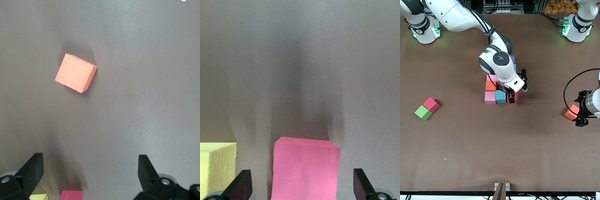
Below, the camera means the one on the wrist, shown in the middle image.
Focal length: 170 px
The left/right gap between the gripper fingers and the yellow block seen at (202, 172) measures 8.5 cm left.
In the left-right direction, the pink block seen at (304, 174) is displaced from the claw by 0.2 cm right.
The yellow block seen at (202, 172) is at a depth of 14.5 cm.
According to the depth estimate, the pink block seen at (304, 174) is 15.1 cm from the camera.
